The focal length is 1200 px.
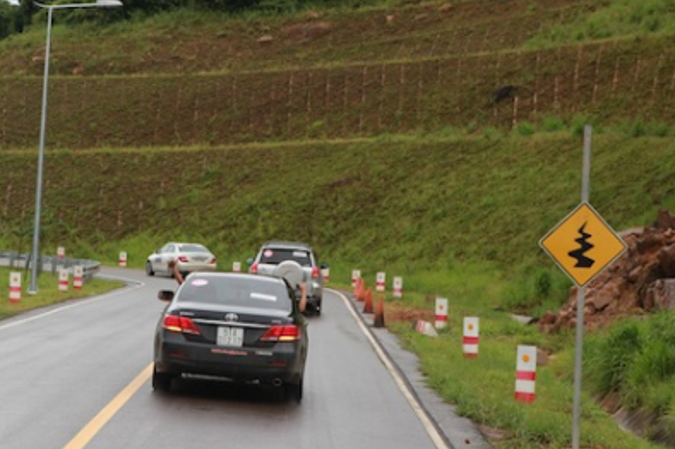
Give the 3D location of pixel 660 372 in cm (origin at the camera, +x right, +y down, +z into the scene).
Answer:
(429, 197, 1663)

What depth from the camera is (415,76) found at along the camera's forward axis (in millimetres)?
65227

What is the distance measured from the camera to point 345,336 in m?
24.1

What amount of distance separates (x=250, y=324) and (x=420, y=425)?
2.11 m

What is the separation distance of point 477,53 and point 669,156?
68.0ft

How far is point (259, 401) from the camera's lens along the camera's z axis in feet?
46.1

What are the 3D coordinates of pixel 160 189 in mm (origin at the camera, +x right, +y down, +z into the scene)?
(-9544, -1878, 64276)

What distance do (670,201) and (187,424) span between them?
31.8 m

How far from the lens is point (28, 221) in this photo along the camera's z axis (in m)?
61.1

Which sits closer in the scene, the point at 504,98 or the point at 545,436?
the point at 545,436

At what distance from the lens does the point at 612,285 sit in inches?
1064

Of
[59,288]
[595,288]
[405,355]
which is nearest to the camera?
[405,355]

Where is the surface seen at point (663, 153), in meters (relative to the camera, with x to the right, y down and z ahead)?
(12.37, -2.74, 46.94)

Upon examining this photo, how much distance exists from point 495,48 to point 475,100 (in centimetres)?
564

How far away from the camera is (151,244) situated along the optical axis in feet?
198

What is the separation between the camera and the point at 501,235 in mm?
48060

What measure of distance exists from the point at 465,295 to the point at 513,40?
27.3 meters

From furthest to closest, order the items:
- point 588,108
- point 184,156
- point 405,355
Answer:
point 184,156
point 588,108
point 405,355

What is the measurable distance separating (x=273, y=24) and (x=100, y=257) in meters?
24.5

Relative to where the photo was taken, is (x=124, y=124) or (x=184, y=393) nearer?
(x=184, y=393)

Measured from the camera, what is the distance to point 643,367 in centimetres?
1687

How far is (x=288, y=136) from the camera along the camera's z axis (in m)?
66.0

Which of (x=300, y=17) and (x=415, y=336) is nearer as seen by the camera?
(x=415, y=336)
